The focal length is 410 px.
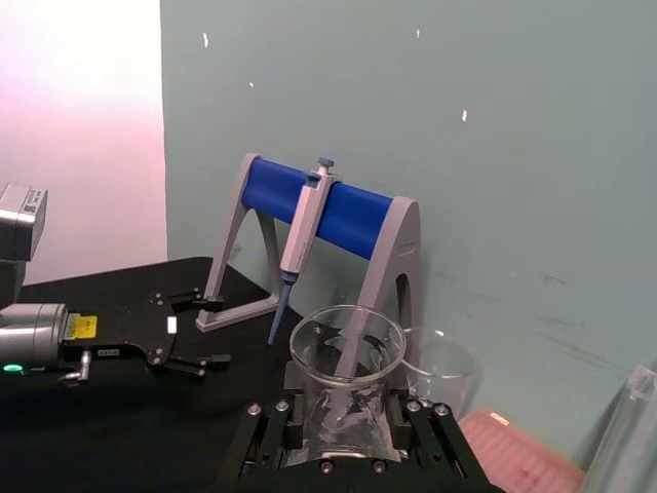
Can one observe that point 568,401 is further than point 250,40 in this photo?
No

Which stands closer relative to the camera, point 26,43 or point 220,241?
point 220,241

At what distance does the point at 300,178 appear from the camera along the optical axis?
1.658 feet

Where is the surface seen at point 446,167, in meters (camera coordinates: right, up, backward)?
(0.136, 0.090, -0.459)

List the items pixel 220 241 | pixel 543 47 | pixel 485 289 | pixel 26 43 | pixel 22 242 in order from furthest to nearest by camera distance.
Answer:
pixel 26 43
pixel 220 241
pixel 485 289
pixel 543 47
pixel 22 242

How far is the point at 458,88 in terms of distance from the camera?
17.02 inches

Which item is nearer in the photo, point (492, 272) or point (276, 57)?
point (492, 272)

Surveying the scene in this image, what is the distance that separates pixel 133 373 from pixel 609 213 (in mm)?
550

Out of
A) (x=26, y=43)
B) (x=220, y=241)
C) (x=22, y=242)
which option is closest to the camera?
(x=22, y=242)

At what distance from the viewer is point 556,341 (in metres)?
0.398

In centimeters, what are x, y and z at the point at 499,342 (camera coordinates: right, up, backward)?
(19.1, -10.6, -44.4)

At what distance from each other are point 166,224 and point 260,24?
617 mm

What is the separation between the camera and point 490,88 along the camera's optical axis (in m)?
0.407

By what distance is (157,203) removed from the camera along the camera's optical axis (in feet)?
3.435

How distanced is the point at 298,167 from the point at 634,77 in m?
0.443

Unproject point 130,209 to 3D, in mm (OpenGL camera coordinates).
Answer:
(-492, 95, -1014)

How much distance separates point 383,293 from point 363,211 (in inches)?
3.57

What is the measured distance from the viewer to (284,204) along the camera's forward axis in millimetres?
522

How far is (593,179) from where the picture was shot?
35.2 centimetres

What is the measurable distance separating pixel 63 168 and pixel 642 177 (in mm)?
1026

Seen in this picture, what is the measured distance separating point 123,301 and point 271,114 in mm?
403

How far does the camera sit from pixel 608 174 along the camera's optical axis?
0.344m

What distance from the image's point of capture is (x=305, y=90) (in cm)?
61.1
